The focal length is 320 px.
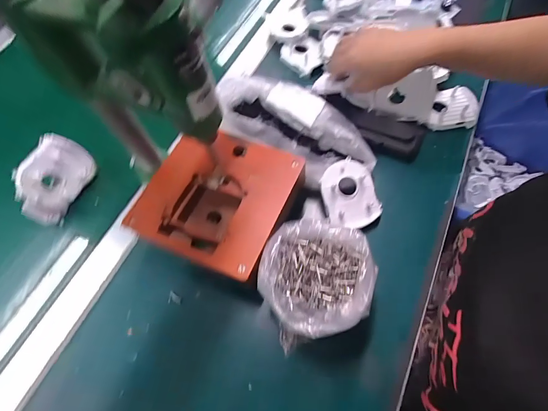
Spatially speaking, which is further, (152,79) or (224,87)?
(224,87)

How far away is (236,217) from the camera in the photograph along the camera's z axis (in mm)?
354

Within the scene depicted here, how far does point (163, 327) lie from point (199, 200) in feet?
0.483

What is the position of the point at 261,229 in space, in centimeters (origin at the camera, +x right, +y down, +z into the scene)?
(-1.2, 2.5, 34.2)

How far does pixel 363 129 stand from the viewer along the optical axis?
0.435 metres

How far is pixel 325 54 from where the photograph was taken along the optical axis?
1.574 ft

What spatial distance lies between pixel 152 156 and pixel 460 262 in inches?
13.60

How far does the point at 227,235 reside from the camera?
13.52 inches

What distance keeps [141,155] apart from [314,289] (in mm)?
246

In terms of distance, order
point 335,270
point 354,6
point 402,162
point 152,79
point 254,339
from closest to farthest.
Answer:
point 152,79
point 335,270
point 254,339
point 402,162
point 354,6

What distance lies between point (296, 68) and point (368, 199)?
0.266m

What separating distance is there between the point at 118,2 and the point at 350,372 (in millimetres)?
362

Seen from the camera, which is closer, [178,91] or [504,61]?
[178,91]

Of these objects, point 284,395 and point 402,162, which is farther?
point 402,162

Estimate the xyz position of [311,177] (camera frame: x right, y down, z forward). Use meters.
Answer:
(0.047, -0.035, 0.403)

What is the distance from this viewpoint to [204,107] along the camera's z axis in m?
0.250

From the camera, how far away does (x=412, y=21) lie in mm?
490

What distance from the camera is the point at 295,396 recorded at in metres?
0.332

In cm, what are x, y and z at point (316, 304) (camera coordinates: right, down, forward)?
(4.0, 9.1, 29.5)

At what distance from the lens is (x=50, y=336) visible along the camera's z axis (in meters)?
0.379

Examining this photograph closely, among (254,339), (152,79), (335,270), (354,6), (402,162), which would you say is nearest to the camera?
(152,79)

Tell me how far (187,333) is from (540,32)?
0.517 m

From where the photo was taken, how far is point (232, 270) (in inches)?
12.83
